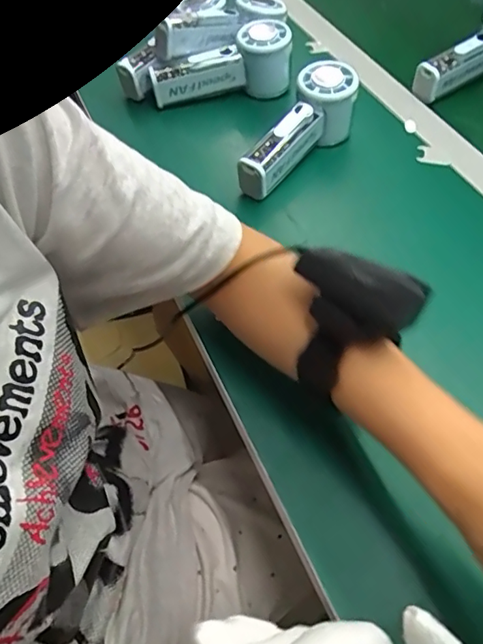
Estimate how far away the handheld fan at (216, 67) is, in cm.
55.6
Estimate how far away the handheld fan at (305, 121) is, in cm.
48.8
